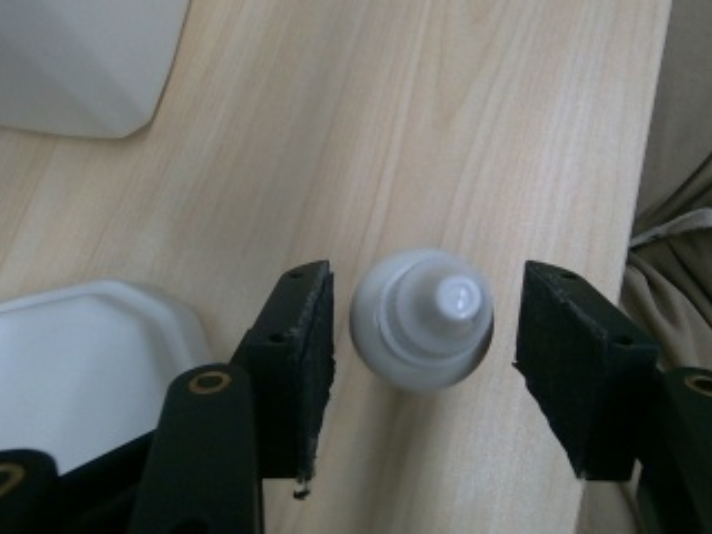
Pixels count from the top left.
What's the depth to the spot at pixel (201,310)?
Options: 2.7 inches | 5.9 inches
5.9 inches

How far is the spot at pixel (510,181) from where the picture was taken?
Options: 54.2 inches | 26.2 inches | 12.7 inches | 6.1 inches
6.1 inches

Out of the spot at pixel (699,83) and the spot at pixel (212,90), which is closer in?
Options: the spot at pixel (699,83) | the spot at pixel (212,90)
the spot at pixel (212,90)

